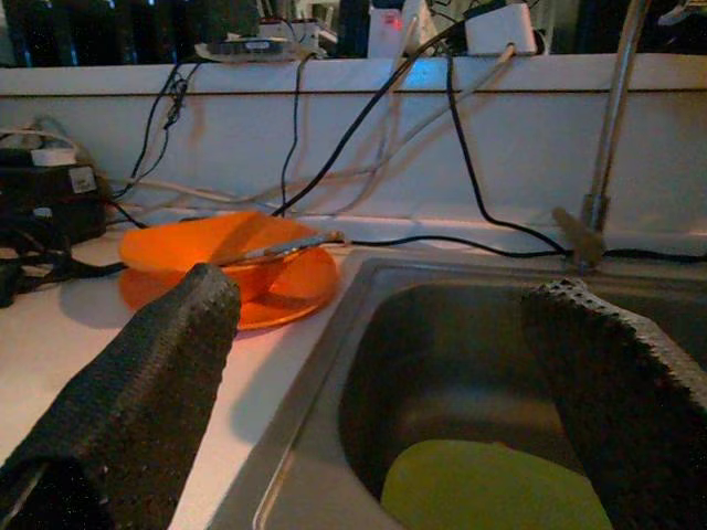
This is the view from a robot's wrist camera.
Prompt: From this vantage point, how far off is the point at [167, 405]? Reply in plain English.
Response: In this image, the depth of the point at [167, 405] is roughly 66 millimeters.

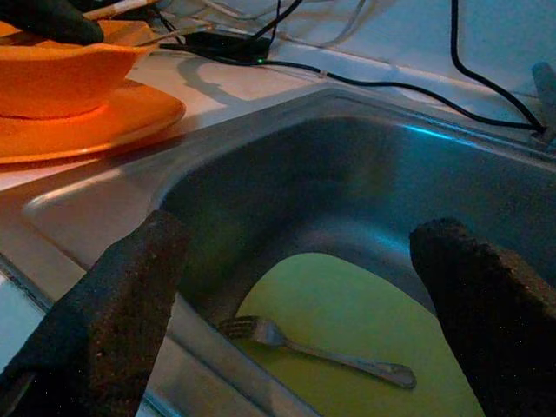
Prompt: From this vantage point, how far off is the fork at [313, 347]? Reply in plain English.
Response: In this image, the depth of the fork at [313, 347] is roughly 306 millimeters.

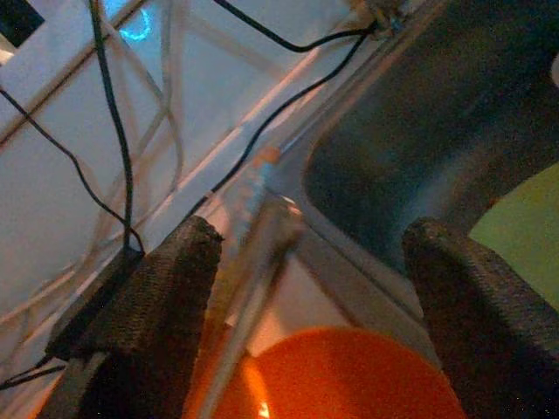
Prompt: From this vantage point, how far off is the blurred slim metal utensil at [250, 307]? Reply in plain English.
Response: In this image, the depth of the blurred slim metal utensil at [250, 307] is roughly 247 millimeters.

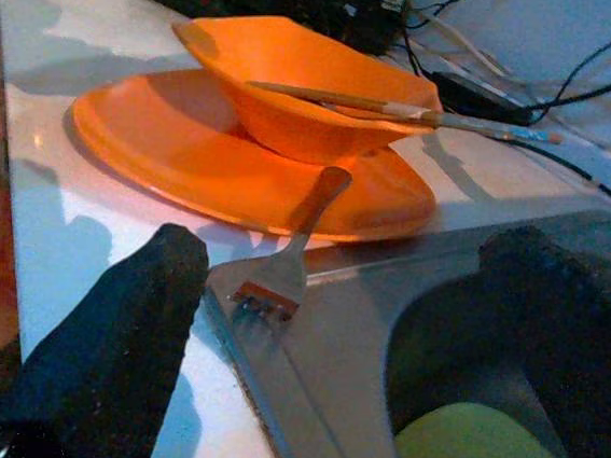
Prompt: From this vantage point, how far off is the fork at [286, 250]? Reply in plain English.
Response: In this image, the depth of the fork at [286, 250] is roughly 233 millimeters.

